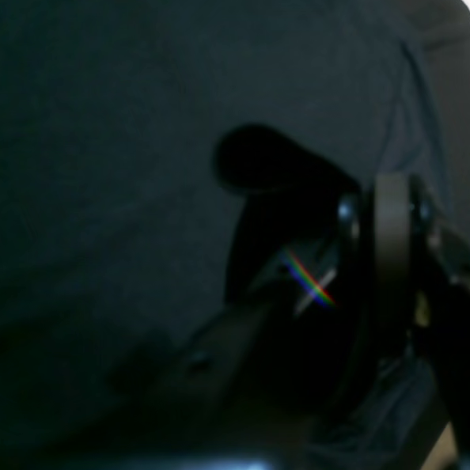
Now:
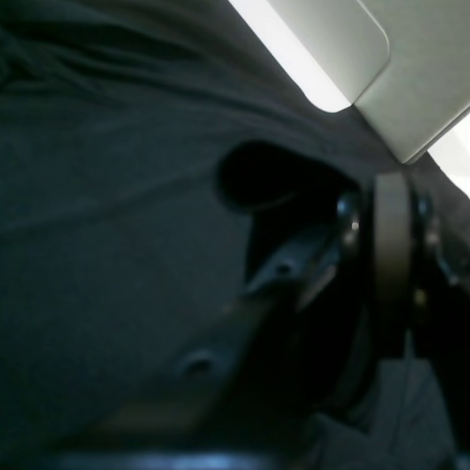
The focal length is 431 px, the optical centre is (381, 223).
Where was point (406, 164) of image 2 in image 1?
out of view
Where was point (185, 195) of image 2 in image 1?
out of view
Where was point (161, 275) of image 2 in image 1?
out of view
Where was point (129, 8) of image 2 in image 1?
out of view
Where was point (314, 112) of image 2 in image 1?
out of view
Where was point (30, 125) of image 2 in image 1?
out of view
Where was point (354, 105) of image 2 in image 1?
out of view
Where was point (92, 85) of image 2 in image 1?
out of view
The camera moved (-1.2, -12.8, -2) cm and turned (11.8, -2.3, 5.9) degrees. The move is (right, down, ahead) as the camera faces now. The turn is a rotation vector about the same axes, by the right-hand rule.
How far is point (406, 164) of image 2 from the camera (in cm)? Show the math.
Match in image 1: out of view, so can't triangulate
Depth by eye: about 56.5 cm
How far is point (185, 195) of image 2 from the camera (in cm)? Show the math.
Match in image 1: out of view, so can't triangulate
Depth by eye: about 36.2 cm
